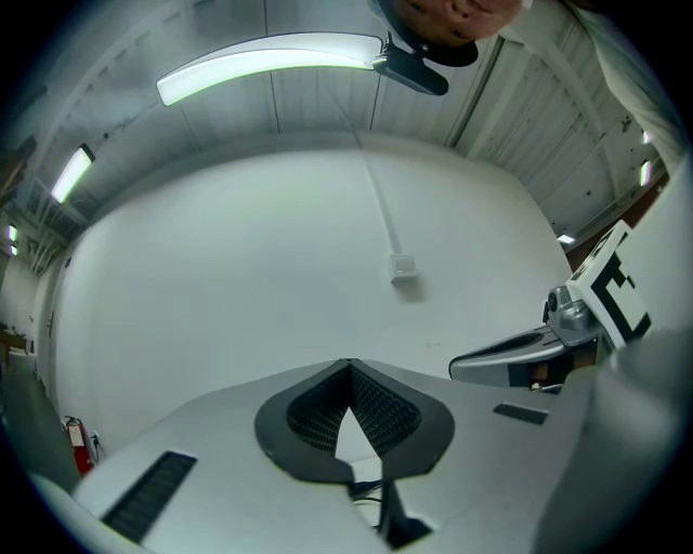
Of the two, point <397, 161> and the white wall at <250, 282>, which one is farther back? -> Point <397, 161>.
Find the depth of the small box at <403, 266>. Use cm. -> About 52.0 centimetres.
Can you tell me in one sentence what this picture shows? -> A fisheye view looks over a grey and black device toward a big white wall under a ceiling with bright lights, with part of a person's face at the top edge.
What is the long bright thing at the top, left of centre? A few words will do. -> A ceiling light
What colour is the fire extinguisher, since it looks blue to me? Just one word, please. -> Red
